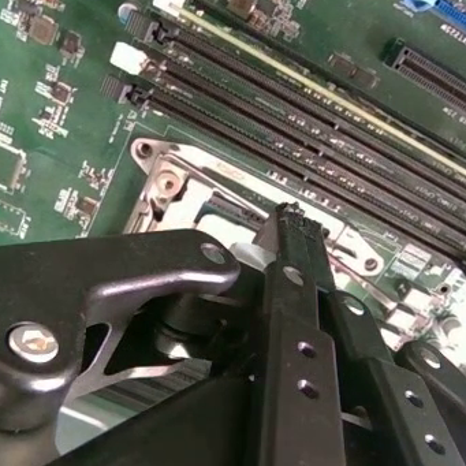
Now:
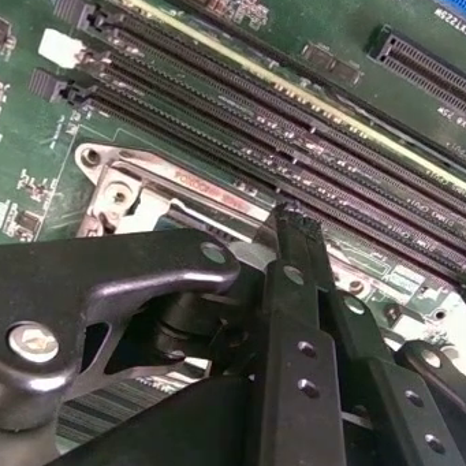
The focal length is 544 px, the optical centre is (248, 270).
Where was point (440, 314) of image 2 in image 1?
[444, 289]
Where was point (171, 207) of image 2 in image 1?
[213, 193]
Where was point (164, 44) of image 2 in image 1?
[212, 54]
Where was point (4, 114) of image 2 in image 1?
[71, 112]
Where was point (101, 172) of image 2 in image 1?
[153, 163]
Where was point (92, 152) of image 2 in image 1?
[145, 145]
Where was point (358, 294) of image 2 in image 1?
[371, 272]
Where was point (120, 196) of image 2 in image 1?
[170, 183]
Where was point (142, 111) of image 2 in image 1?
[191, 110]
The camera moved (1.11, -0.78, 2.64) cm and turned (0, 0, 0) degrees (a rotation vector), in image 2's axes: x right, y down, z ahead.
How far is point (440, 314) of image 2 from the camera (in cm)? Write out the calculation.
Same point in image 1: (444, 289)
Lens distortion: small
Corrected for the turn = (444, 289) rotated by (0, 0, 0) degrees = (444, 289)
Shift in y = 289 - 314 = -25 px
Pixels from centre = 289 - 270 = 19 px
Depth = (focal length * move down - pixels from centre * move ahead) / shift = (544 * (-0.78) - 19 * 2.64) / (-25) = (-424.32 - 50.16) / (-25) = -474.48 / (-25) = 19.0 cm
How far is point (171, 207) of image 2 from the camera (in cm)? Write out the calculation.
Same point in image 1: (213, 193)
Lens distortion: small
Corrected for the turn = (213, 193) rotated by (0, 0, 0) degrees = (213, 193)
Shift in x = 213 - 171 = 42 px
Pixels from centre = 213 - 248 = -35 px
Depth = (focal length * move right - pixels from centre * move ahead) / shift = (544 * 1.11 - (-35) * 2.64) / 42 = (603.84 - (-92.4)) / 42 = 696.24 / 42 = 16.6 cm
